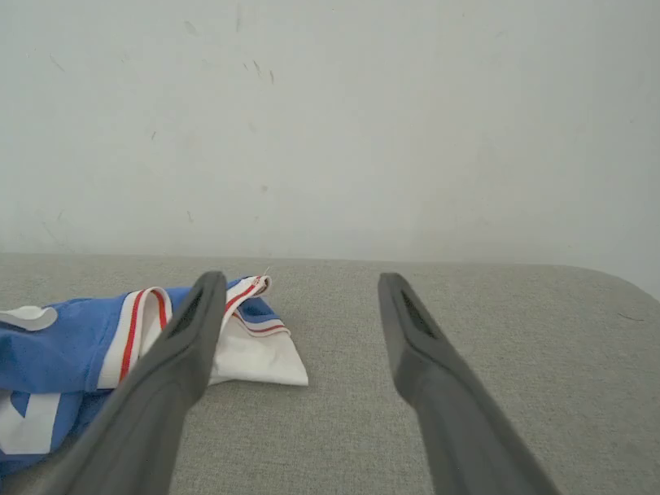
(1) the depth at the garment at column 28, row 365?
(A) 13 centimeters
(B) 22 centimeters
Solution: B
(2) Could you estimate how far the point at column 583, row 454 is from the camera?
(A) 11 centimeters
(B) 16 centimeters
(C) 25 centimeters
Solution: C
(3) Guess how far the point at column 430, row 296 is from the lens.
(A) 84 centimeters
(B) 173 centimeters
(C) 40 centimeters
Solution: C
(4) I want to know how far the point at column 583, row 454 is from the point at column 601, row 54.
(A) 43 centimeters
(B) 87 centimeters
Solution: A
